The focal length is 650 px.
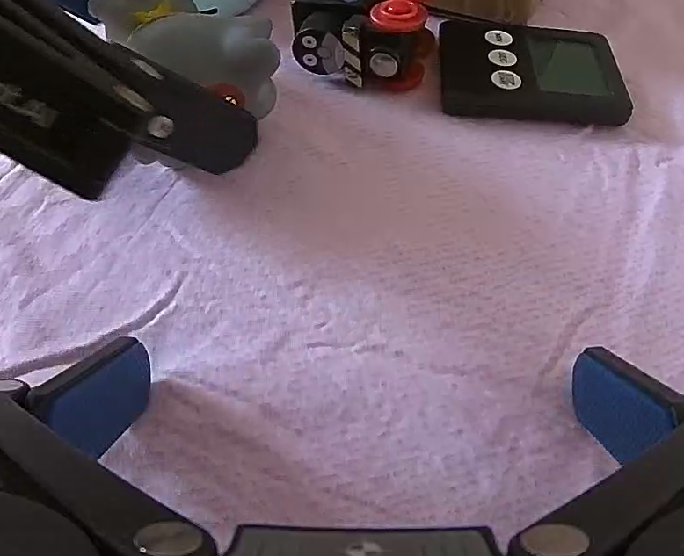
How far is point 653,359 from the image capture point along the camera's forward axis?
0.154 metres

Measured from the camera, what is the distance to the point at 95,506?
65 millimetres

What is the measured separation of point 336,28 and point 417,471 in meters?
0.149

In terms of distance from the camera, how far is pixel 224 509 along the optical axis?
0.136 metres

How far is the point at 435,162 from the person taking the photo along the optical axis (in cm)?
20.3

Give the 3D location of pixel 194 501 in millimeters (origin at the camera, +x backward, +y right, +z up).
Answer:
(-137, -33, -50)

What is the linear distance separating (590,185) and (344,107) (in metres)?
0.087

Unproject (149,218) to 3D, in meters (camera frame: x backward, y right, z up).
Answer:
(-0.189, -0.057, 0.017)

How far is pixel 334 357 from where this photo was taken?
0.160 m

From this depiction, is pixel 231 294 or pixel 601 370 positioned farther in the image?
pixel 231 294

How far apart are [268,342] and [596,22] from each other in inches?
8.17

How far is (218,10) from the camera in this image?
0.246 m

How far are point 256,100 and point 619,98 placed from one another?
0.126 m

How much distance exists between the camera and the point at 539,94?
0.692ft

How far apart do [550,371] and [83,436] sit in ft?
0.355

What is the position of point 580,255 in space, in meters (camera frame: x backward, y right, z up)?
(-0.179, 0.068, 0.006)

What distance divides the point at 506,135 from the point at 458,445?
4.40 inches

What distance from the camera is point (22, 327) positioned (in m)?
0.165

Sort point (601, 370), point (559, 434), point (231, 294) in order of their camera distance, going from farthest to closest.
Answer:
point (231, 294) → point (559, 434) → point (601, 370)

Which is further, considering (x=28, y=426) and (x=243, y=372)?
(x=243, y=372)

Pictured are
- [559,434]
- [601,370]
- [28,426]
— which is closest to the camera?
[28,426]

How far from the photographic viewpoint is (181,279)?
0.176 m

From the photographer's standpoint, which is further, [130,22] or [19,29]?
[130,22]
